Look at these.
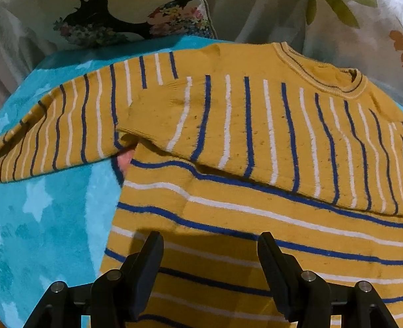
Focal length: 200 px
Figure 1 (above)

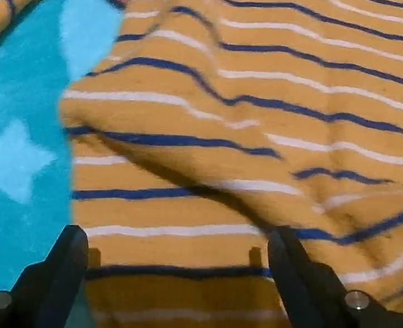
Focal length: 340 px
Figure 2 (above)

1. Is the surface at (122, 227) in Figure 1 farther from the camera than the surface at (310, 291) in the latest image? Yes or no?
yes
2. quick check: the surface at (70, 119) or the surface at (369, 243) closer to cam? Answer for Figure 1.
surface at (369, 243)
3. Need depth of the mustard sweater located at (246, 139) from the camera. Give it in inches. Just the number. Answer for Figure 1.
7
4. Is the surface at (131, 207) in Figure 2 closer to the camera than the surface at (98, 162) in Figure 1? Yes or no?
yes
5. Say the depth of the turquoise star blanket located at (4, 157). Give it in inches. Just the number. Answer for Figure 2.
7
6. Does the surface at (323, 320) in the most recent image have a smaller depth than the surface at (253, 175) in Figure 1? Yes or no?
yes
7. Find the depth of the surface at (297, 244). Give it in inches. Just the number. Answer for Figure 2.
4
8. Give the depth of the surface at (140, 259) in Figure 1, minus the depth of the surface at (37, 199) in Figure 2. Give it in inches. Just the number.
-3
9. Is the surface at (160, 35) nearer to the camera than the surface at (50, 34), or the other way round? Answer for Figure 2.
surface at (160, 35)
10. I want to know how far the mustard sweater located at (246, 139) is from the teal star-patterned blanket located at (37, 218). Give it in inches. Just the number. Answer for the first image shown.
9
